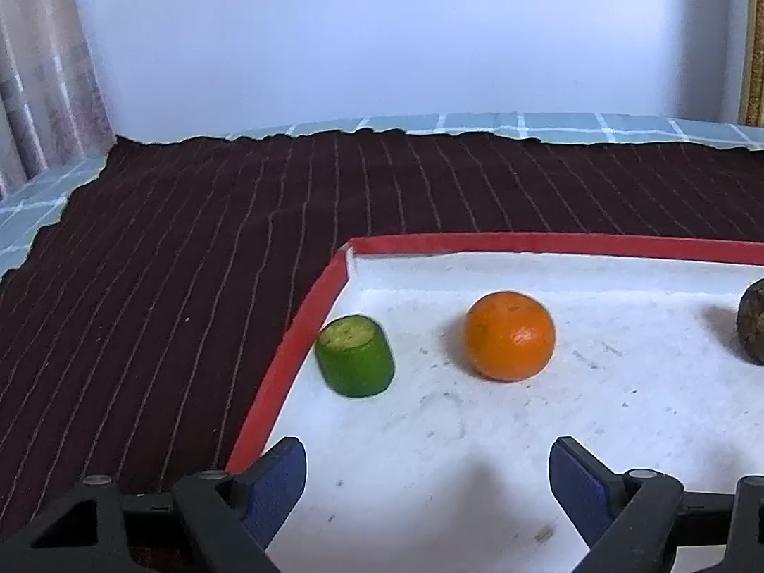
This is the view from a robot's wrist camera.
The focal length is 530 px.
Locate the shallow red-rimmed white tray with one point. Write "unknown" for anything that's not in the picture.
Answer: (307, 337)
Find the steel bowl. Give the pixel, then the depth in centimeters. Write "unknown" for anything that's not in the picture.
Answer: unknown
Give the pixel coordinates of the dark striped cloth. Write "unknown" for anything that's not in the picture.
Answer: (166, 274)
